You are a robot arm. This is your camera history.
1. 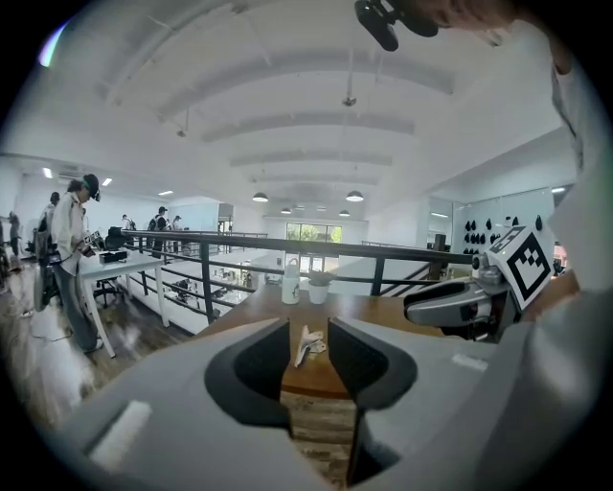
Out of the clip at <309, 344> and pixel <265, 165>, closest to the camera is the clip at <309, 344>.
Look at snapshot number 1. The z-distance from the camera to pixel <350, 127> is 268 cm.
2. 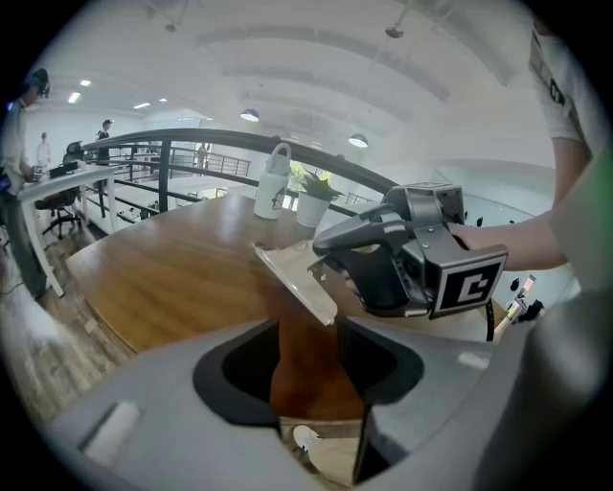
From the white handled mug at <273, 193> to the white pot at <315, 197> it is 12 cm.
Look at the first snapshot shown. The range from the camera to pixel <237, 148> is 351 cm.
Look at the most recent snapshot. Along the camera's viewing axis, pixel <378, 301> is 13 cm out.
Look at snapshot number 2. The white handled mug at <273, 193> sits 38 cm from the camera.
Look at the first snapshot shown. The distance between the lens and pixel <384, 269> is 95 cm.
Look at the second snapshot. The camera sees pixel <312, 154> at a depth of 60 cm.
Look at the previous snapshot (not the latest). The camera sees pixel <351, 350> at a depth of 7 cm.
